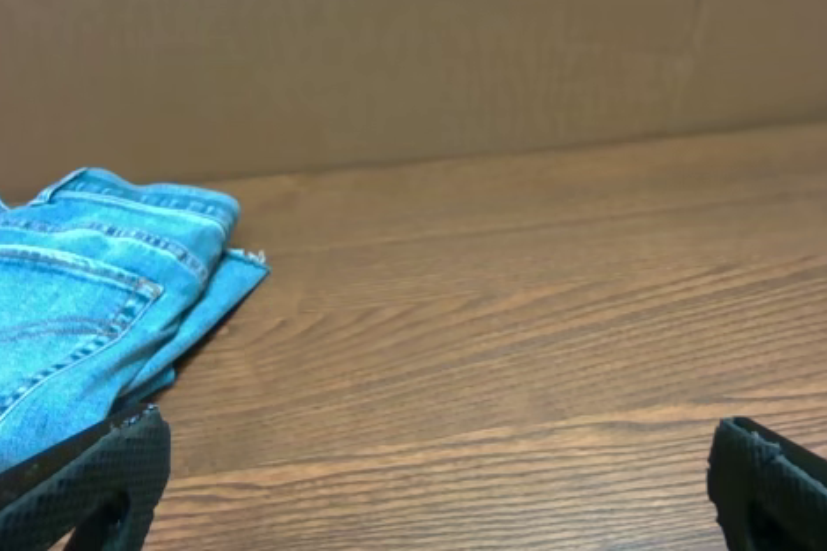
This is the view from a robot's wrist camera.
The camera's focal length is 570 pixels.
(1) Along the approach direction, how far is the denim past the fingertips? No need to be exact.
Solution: 210 mm in the pointing direction.
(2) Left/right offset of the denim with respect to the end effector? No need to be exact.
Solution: About 232 mm left, I think.
